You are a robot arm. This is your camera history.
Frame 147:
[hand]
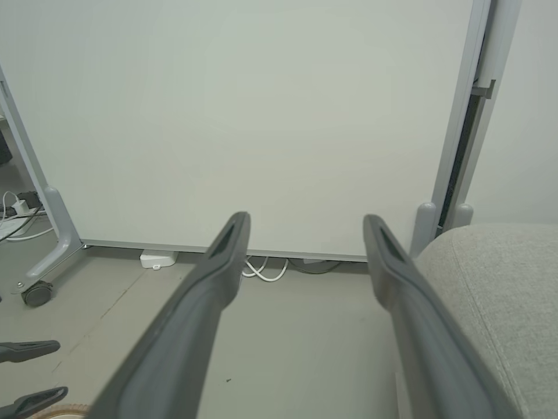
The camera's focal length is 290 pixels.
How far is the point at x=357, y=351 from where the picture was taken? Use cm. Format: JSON {"answer_cm": 58.3}
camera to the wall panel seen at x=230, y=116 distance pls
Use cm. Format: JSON {"answer_cm": 61.0}
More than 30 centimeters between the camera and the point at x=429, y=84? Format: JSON {"answer": true}
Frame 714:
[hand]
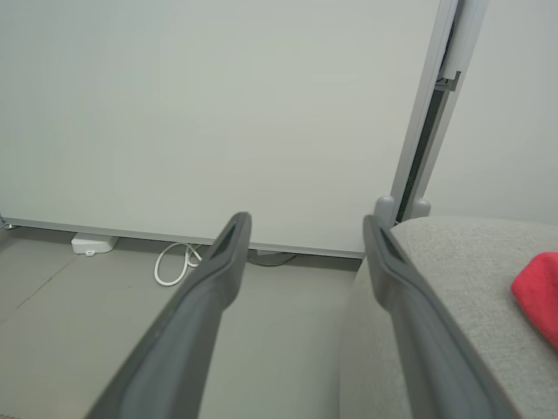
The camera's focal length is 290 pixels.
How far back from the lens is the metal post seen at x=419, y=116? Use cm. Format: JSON {"answer_cm": 52.1}
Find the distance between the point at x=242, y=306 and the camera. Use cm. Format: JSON {"answer_cm": 64.8}
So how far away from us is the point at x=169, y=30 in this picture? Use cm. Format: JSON {"answer_cm": 50.2}
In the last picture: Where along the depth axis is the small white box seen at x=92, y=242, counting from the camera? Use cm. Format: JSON {"answer_cm": 77.1}
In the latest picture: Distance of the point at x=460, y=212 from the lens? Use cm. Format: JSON {"answer_cm": 61.0}
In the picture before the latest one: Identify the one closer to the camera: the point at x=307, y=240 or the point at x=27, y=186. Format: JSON {"answer": "point at x=307, y=240"}
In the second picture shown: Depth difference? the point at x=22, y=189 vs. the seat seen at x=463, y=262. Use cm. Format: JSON {"answer_cm": 45.4}
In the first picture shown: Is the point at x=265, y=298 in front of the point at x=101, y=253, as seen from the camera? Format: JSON {"answer": true}
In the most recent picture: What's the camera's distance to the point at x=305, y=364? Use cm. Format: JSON {"answer_cm": 53.4}
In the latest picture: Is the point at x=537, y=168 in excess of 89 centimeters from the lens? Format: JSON {"answer": false}
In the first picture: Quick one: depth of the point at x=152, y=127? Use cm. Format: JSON {"answer_cm": 65.6}
